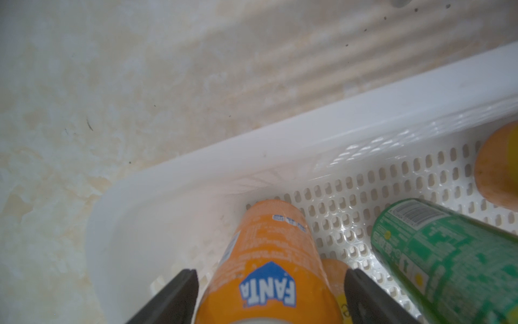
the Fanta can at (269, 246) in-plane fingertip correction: Right 2 mm, up 20 mm
